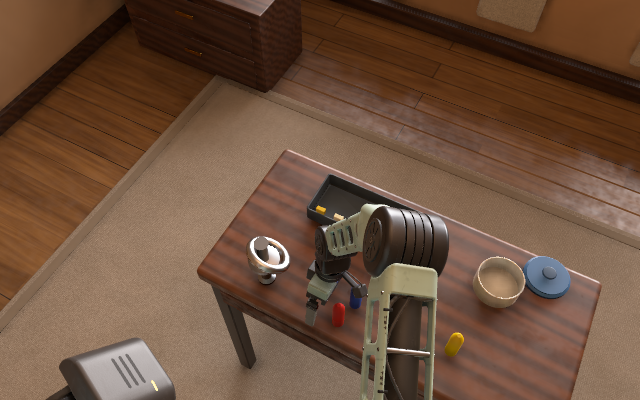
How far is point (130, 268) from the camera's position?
2.213 meters

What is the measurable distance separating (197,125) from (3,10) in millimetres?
947

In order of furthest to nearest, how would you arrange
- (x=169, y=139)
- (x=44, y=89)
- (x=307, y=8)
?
(x=307, y=8) > (x=44, y=89) > (x=169, y=139)

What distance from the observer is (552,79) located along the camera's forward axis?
2.837 metres

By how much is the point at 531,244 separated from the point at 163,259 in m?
1.499

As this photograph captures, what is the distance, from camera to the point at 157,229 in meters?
2.314

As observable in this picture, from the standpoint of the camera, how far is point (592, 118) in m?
2.688

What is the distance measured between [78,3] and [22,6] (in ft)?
1.060

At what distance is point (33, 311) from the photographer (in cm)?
211.2

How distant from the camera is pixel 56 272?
2203mm

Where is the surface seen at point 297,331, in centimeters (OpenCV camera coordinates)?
(-5.5, 31.9, 134.5)

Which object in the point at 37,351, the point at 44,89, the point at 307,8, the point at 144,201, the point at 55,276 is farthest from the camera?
the point at 307,8

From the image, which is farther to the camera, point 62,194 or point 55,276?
point 62,194

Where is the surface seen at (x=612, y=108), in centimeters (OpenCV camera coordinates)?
(143.6, -44.9, 272.4)

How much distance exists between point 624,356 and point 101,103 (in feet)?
8.304

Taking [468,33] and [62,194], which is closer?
[62,194]

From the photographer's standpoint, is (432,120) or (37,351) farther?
(432,120)

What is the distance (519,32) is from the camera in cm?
282.9

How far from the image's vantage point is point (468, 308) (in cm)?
130.9

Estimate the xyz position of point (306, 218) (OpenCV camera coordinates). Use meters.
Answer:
(-0.035, 0.048, 1.449)

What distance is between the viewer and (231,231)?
4.683ft

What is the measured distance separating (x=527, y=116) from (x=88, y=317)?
2.151m

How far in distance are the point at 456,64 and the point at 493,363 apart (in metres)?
2.005
